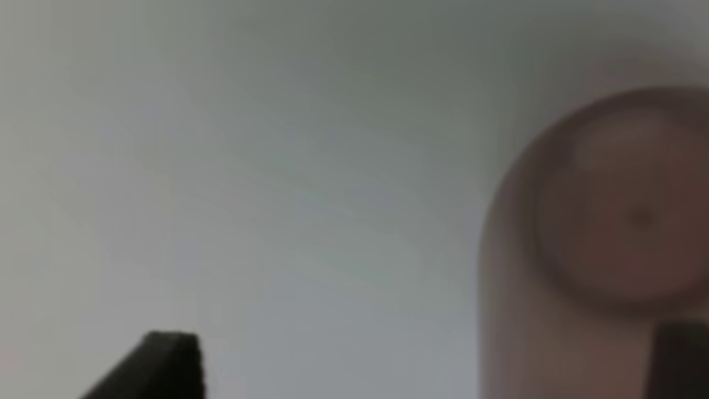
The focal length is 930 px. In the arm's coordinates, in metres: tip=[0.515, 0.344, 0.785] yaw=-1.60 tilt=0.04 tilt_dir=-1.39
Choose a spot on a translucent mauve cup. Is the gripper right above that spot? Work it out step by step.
Translucent mauve cup: pixel (641, 238)
Going straight down, the gripper lands at: (407, 156)
Gap right in the image ≈ 0.045 m
Gap up in the image ≈ -0.015 m
Image right, in the arm's axes = (cos(yaw), sin(yaw)) = (cos(-1.60), sin(-1.60)) = (-0.029, -1.000)
Image up, in the arm's axes = (-sin(yaw), cos(yaw)) = (1.000, -0.029)
Move = gap right * image right + gap up * image up = 0.045 * (-0.029, -1.000) + (-0.015) * (1.000, -0.029) = (-0.016, -0.045) m
Target = tip + move = (0.515, 0.344) + (-0.016, -0.045) = (0.499, 0.299) m
Distance to move = sqrt((-0.016)^2 + (-0.045)^2) = 0.048 m
Lined up (within 0.02 m)? 0.048 >= 0.02, so no
